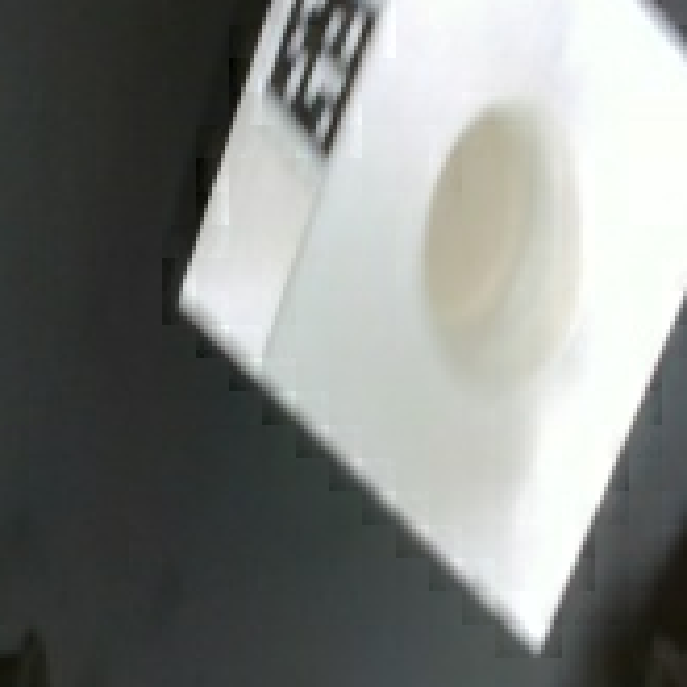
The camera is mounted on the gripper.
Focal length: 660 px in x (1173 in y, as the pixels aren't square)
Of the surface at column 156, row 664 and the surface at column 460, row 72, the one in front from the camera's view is the surface at column 460, row 72.
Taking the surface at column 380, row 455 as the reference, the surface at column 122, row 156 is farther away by 0.050 m.
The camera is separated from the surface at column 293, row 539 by 0.176 m.
